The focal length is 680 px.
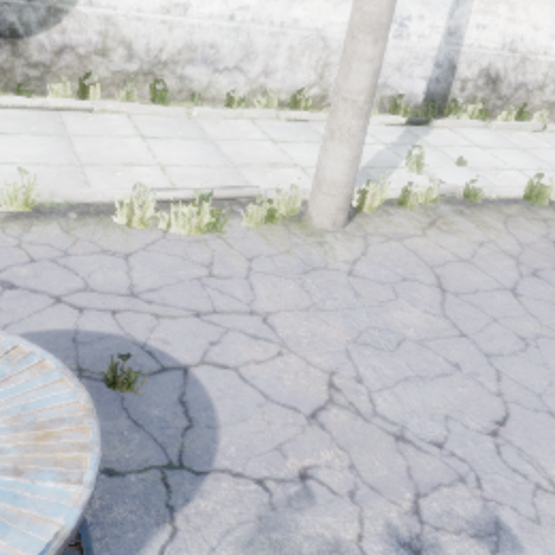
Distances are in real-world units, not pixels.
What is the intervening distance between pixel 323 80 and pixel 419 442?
8441mm

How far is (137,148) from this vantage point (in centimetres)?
909

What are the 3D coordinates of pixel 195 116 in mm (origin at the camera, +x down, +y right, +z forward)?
(-2547, -1285, 10641)

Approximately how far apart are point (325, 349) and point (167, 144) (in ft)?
15.7

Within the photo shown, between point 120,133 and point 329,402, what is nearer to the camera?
point 329,402

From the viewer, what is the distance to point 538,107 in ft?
46.9

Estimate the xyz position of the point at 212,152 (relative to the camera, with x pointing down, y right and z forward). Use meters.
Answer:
(-1.75, -0.90, 9.44)

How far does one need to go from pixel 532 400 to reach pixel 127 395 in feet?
10.8

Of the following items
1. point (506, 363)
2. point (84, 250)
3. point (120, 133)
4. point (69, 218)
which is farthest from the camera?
point (120, 133)

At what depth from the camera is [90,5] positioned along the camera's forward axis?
32.5 ft

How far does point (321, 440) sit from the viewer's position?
4.85 metres

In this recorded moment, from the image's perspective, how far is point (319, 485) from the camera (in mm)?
4490

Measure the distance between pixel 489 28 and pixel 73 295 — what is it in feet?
33.7

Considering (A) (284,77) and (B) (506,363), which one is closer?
(B) (506,363)

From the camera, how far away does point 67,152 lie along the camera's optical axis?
8558 mm

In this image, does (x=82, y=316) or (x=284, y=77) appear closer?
(x=82, y=316)

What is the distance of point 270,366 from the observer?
5494 mm

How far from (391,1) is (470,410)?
4035mm

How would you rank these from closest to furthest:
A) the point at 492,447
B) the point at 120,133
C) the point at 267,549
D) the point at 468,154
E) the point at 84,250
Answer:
the point at 267,549 → the point at 492,447 → the point at 84,250 → the point at 120,133 → the point at 468,154

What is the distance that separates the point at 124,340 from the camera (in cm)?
546

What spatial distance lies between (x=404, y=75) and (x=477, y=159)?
7.88 feet

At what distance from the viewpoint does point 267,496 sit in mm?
4340

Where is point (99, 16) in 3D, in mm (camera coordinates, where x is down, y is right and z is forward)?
(-3894, -2639, 10023)
